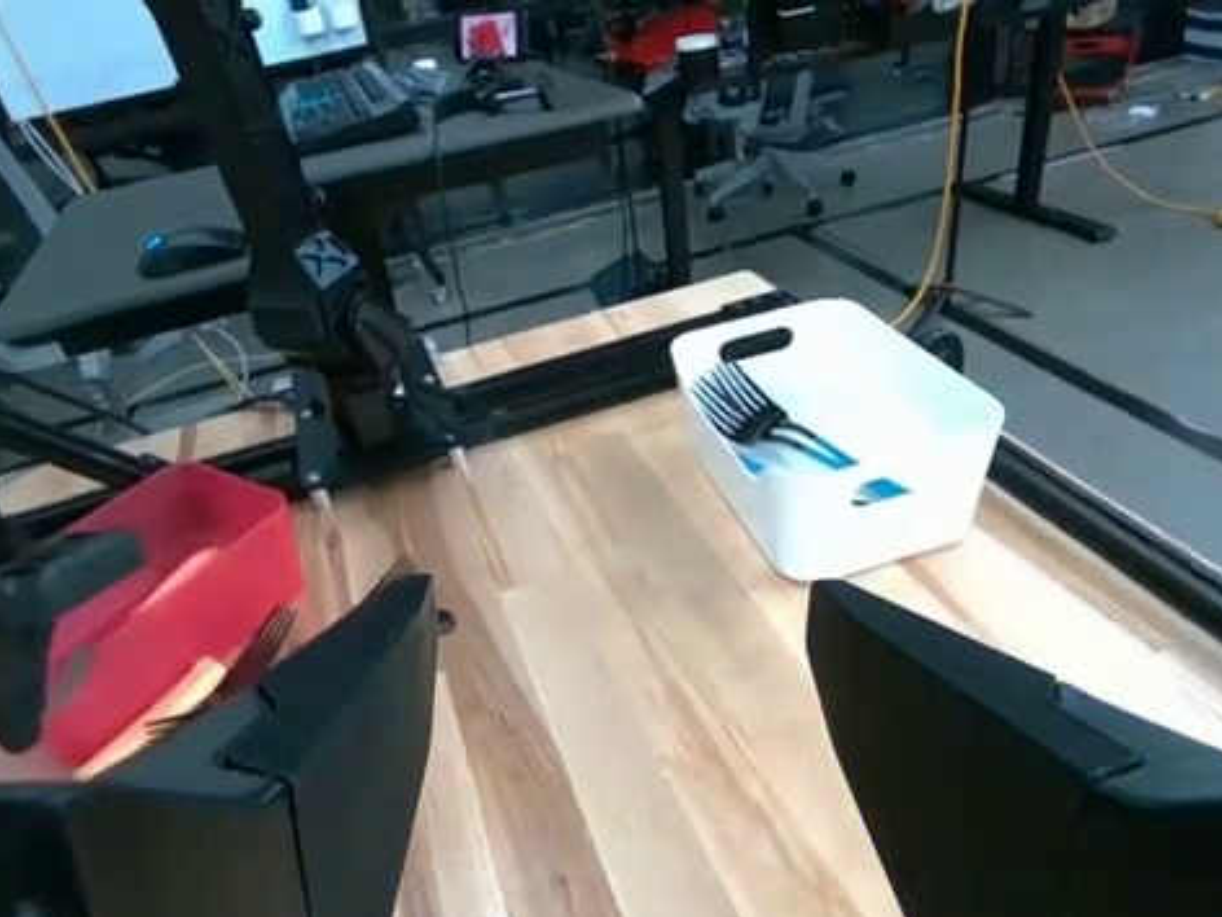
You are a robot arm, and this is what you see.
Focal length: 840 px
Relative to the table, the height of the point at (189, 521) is 3 centimetres.
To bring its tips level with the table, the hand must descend 27 centimetres.
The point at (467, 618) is 0 centimetres above the table.
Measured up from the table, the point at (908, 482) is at 6 centimetres.
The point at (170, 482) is 6 centimetres above the table.
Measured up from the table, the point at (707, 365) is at 6 centimetres.
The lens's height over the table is 35 centimetres.
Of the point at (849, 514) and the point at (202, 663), the point at (849, 514) is higher.
